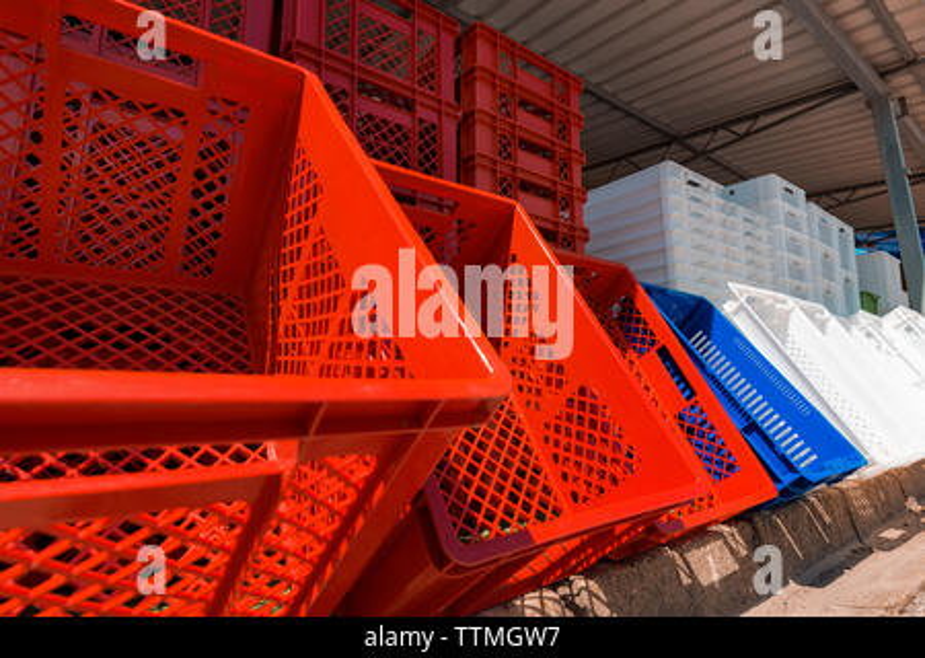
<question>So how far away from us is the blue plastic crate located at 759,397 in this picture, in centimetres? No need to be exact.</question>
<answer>99 cm.</answer>
